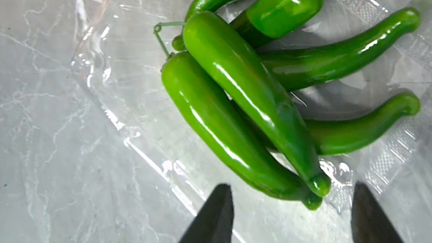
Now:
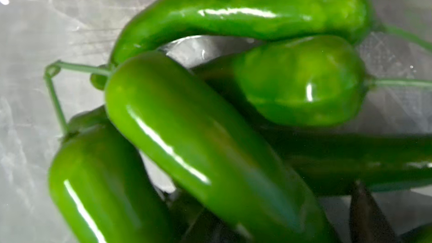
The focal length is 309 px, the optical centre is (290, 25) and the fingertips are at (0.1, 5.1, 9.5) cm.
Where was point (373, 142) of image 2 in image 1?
[341, 43]
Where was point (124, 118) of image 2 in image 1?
[191, 45]
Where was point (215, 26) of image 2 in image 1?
out of view
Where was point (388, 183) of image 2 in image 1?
[351, 63]
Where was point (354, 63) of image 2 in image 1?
out of view
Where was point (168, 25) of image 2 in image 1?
out of view
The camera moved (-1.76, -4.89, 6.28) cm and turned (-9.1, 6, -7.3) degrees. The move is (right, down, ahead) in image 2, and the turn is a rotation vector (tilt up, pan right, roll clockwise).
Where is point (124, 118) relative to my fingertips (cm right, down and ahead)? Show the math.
In image 1: (191, 45)
Lens distortion: small
Without the rotation = (191, 45) rotated by (9.1, -6, 7.3) degrees = (155, -20)
Shift in y = -20 − 118 = -138 px
Pixels from centre = -20 − 25 = -45 px
Depth = (focal length × move down − pixels from centre × move ahead) / shift = (309 × (-4.89) − (-45) × 6.28) / (-138) = (-1511.01 − (-282.6)) / (-138) = -1228.41 / (-138) = 8.9 cm
Right of the camera ≈ -4.8 cm
Down from the camera ≈ 2.5 cm
Offset = (right, down, depth) − fingertips = (-4.8, 2.5, 8.9) − (0.1, 5.1, 9.5) = (-4.9, -2.6, -0.6) cm
Would closing now pinch that exact spot? no
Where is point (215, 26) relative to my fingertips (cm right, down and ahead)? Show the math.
In image 1: out of view, so can't triangulate
Estimated depth ≈ 10.6 cm
Right of the camera = (x − centre x) × depth / focal length = (215 − 290) × 10.6 / 309 = -2.6 cm
Down from the camera = (y − centre y) × depth / focal length = (26 − 25) × 10.6 / 309 = 0.0 cm
Offset = (right, down, depth) − fingertips = (-2.6, 0.0, 10.6) − (0.1, 5.1, 9.5) = (-2.7, -5.1, 1.1) cm
Would closing now pinch that exact spot? no
